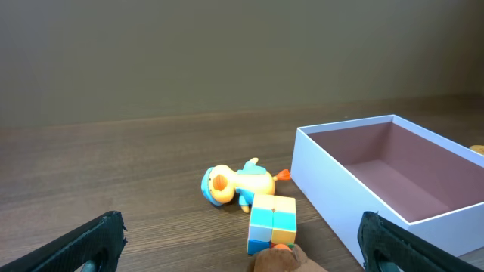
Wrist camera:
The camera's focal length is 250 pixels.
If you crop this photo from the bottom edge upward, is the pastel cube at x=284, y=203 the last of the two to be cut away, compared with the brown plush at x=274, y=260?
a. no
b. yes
b
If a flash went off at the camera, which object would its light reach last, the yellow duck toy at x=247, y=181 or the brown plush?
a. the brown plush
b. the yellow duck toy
b
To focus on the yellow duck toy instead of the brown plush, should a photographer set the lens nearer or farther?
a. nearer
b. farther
b
